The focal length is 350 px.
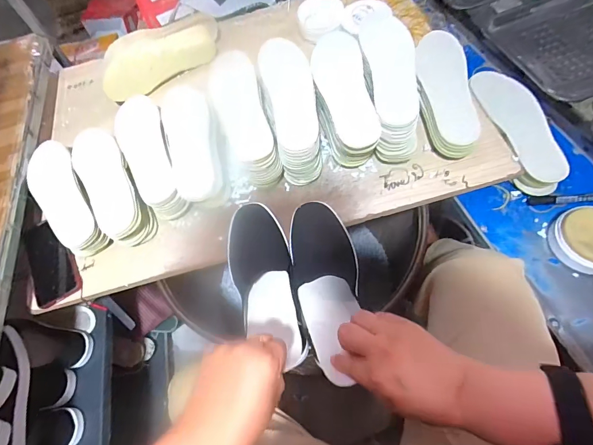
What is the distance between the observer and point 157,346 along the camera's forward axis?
3.469 ft

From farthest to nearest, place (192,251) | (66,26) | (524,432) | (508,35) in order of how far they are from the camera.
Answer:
(66,26) > (508,35) > (192,251) > (524,432)

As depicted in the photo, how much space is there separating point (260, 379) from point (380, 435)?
2.372ft

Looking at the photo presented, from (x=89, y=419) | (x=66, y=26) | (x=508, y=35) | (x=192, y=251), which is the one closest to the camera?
(x=192, y=251)

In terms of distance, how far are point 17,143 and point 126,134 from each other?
0.712ft

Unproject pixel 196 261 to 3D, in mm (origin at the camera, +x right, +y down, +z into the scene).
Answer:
(-176, 68, 605)

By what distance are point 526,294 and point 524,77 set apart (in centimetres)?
47.2

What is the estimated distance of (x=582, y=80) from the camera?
0.708 m

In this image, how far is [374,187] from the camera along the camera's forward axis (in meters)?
0.625

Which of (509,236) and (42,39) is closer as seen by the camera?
(509,236)

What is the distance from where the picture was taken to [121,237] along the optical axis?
0.569m

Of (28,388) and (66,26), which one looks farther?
(66,26)

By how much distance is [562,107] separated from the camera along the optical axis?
2.300 feet

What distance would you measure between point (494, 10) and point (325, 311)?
80.9cm

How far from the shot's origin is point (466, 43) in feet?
2.738

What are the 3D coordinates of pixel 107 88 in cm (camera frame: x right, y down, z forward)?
(-39.3, -27.8, 70.6)

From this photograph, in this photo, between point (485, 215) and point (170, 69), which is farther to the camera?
point (170, 69)

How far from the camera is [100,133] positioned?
2.099 feet

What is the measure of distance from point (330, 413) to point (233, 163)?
0.806m

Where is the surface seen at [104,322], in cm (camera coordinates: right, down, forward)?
(-43.9, 22.7, 77.7)

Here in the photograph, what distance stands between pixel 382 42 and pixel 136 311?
939 mm

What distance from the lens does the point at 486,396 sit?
297 millimetres

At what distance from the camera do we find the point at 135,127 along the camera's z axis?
63.5cm
